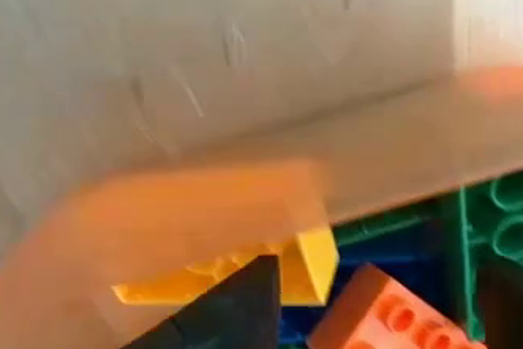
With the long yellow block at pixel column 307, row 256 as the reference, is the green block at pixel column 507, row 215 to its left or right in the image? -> right
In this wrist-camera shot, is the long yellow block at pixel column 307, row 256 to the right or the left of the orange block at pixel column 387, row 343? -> left
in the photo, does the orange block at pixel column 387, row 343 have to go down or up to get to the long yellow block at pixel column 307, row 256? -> up
